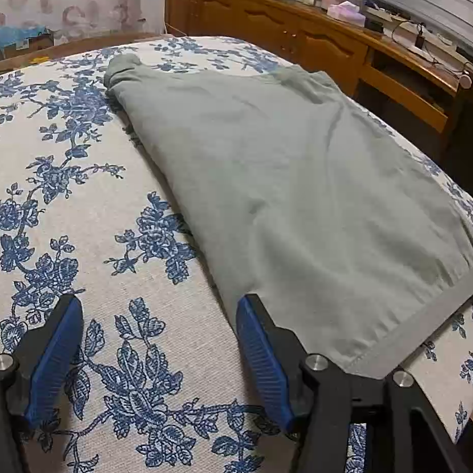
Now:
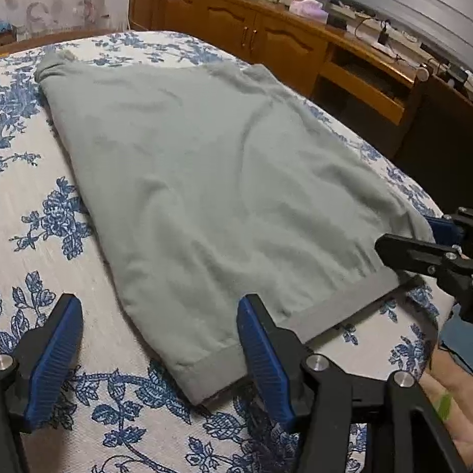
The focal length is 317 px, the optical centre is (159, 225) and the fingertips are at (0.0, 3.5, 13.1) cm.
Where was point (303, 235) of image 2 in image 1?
[390, 251]
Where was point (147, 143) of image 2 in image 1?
[240, 156]
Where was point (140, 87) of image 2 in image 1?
[217, 95]
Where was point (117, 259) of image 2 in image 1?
[233, 284]
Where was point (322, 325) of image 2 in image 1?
[412, 343]
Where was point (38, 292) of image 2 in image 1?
[146, 321]
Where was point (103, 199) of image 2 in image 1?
[210, 218]
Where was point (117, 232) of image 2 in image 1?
[230, 254]
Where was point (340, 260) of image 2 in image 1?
[422, 276]
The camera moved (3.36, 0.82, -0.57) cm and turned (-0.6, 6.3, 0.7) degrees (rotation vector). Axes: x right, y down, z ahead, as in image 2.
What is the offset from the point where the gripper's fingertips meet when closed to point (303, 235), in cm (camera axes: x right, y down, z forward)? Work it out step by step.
Match in image 1: (390, 251)
Lens distortion: too large to triangulate
Depth by eye ≈ 15.7 cm
Right of the camera ≈ 7.7 cm
Down from the camera ≈ 0.5 cm
Offset = (right, down, depth) - fingertips = (7.7, 0.5, 15.7) - (0.0, 3.5, 13.1) = (7.7, -3.0, 2.6) cm
Between the fingers? no
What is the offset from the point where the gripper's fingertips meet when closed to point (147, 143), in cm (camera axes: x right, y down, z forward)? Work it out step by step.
Match in image 1: (240, 156)
Lens distortion: small
Without the rotation = (240, 156) rotated by (0.6, -6.3, -0.7) degrees = (203, 153)
Disparity in x = 203 - 147 = 56 px
Pixels from centre = 203 - 159 = 44 px
Depth = (focal length * move right - pixels from centre * move ahead) / disparity = (317 * 3.36 - 44 * (-0.57)) / 56 = (1065.12 - (-25.08)) / 56 = 1090.2 / 56 = 19.5 cm
Right of the camera = (x - centre x) * depth / focal length = (147 - 159) * 19.5 / 317 = -0.7 cm
Down from the camera = (y - centre y) * depth / focal length = (143 - 225) * 19.5 / 317 = -5.0 cm
Offset = (right, down, depth) - fingertips = (-0.7, -5.0, 19.5) - (0.0, 3.5, 13.1) = (-0.7, -8.5, 6.4) cm
Between the fingers? no
